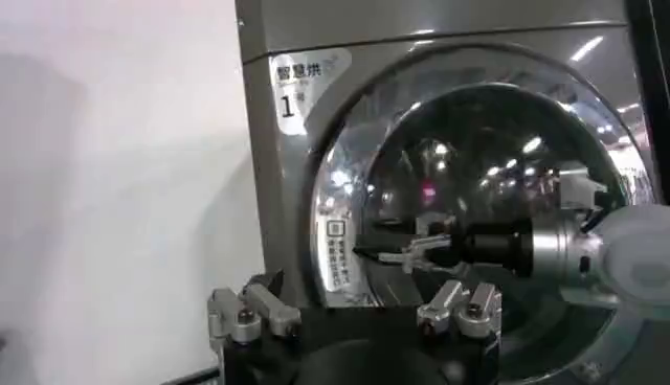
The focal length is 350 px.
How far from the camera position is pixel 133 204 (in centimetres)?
103.8

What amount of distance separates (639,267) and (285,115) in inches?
16.72

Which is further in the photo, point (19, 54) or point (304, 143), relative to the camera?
point (19, 54)

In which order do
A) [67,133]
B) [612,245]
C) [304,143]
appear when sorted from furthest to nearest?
1. [67,133]
2. [304,143]
3. [612,245]

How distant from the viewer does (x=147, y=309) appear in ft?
3.33

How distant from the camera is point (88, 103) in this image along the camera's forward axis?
3.423 ft

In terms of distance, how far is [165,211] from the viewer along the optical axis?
105.2 centimetres

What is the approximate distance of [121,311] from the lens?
1.00 metres

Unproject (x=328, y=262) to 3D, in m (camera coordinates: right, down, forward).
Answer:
(-0.006, 0.093, 0.464)

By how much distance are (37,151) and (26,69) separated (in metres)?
0.25

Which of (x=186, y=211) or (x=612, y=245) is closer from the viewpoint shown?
(x=612, y=245)

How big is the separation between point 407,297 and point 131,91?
1.04 m

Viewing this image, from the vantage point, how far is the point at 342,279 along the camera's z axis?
466mm

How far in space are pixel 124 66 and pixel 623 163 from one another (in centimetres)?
127.0

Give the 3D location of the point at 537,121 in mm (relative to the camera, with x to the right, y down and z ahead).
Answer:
(308, -107, 516)

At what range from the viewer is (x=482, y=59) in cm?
50.1

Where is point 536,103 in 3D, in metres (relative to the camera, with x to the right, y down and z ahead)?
(0.300, -0.132, 0.505)

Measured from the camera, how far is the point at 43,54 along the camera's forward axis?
1035 millimetres

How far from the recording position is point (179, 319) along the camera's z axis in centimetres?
102.9

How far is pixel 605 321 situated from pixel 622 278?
0.20 metres

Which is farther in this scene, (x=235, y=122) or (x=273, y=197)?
(x=235, y=122)

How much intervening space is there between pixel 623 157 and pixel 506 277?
0.24 m

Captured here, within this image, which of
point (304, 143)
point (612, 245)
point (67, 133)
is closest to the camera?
point (612, 245)
